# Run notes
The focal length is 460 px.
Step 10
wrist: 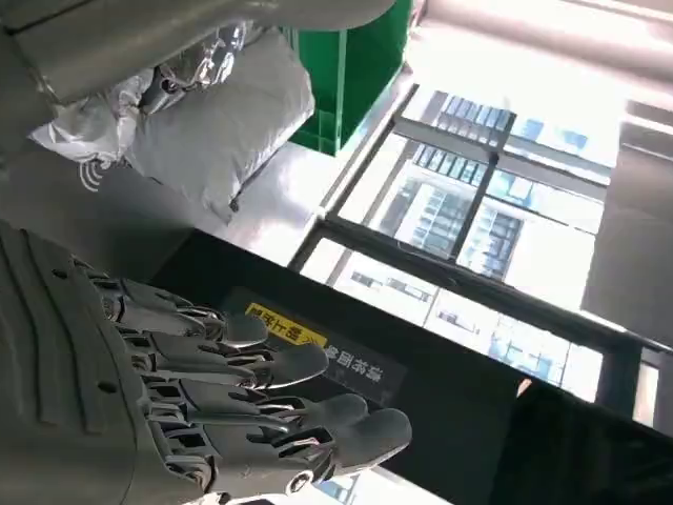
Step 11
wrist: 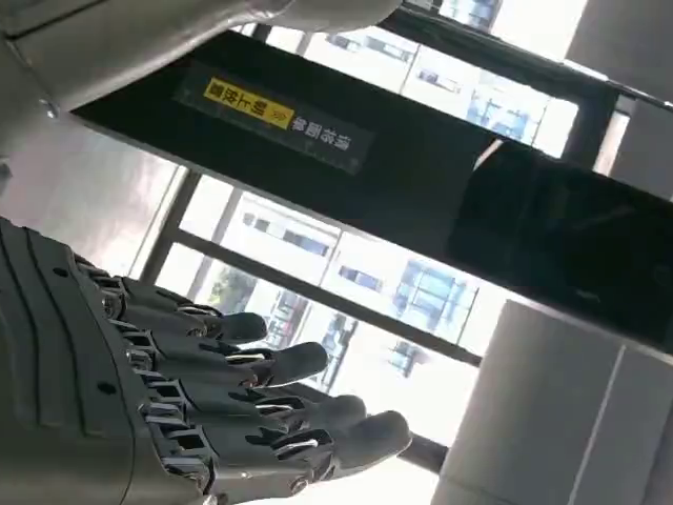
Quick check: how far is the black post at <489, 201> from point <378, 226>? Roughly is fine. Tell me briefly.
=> Around 113 mm, point to point.
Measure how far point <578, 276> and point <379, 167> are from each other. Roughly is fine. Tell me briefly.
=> ~219 mm
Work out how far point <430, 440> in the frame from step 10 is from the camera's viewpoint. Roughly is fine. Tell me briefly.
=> Depth: 415 mm.
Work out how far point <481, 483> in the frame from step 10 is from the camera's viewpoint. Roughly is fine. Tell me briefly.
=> It's 396 mm away.
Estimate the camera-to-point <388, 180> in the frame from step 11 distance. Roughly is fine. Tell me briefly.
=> It's roughly 450 mm from the lens.
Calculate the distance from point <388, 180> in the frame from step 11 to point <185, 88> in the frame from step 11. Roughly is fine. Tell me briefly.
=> Roughly 222 mm in a straight line.
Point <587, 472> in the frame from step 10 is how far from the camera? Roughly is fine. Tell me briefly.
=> Depth: 409 mm.
